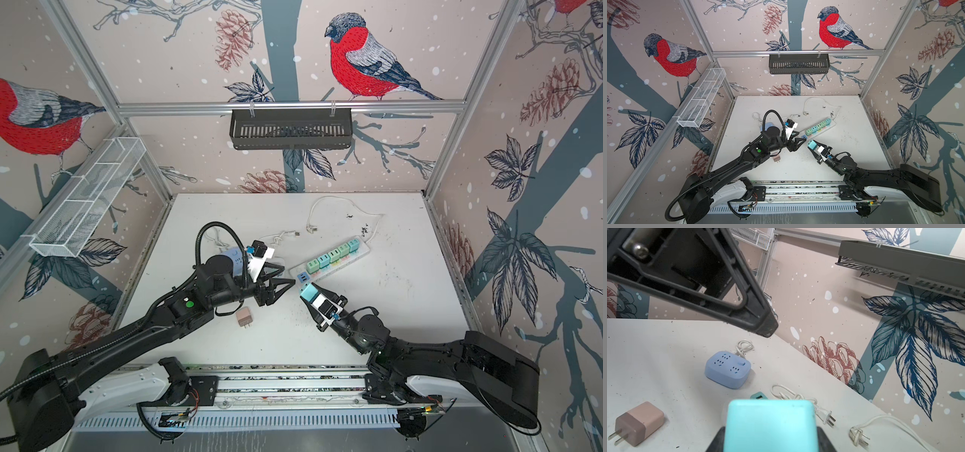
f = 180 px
**Question:** The round blue socket block at (728, 373) is how far from the camera? A rough figure will do.
**Answer:** 41 cm

**Question:** Which of point (817, 234) and point (908, 247) is at the greater distance from the camera?
**Answer:** point (817, 234)

**Question:** Given 62 cm, is point (901, 257) nearer the camera than that? (yes/no)
**Answer:** yes

**Question:** What depth does the camera see point (844, 310) at? A rough figure will do.
**Answer:** 68 cm

**Question:** camera to point (877, 297) distance pls
A rough figure will do.
**Answer:** 62 cm

**Question:** Tell which is farther away: point (743, 281) or point (894, 356).
**Answer:** point (894, 356)

